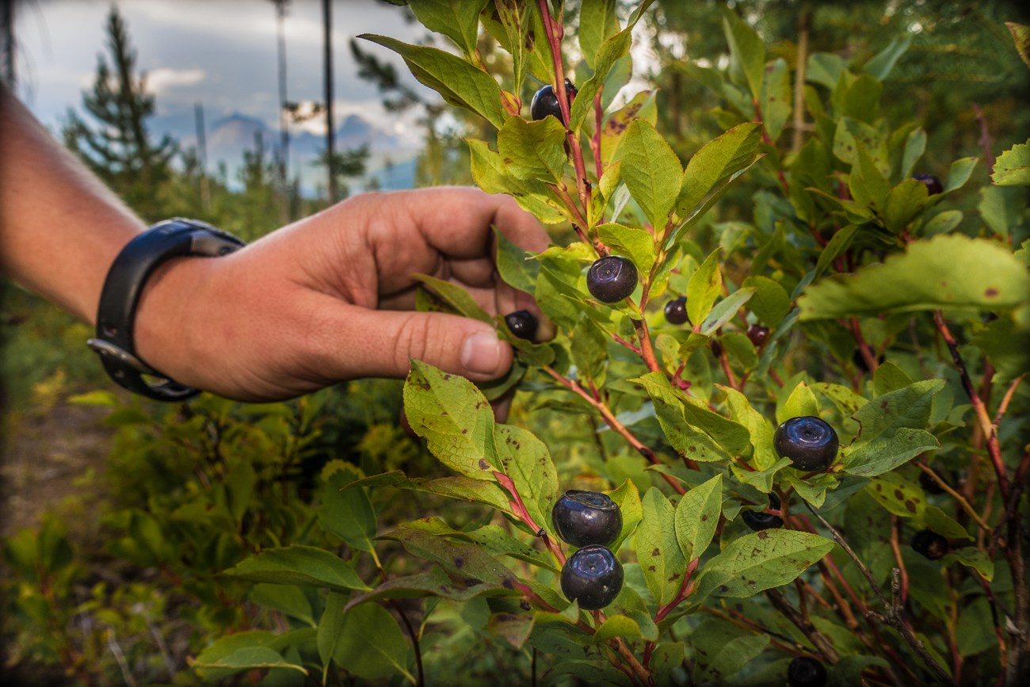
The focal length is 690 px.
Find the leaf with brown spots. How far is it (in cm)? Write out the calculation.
Location: (761, 562)
Opposite edges: (690, 598), (829, 540)
Size in the image = √((829 - 690)² + (598 - 540)²) = 151 px
Real size ≈ 3.6 cm
Distance = focal length · real size / size in the image = 690 · 3.6 / 151 = 16.5 cm
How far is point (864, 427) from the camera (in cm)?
16.8
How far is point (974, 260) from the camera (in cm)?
11.5
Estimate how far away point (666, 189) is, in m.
0.168
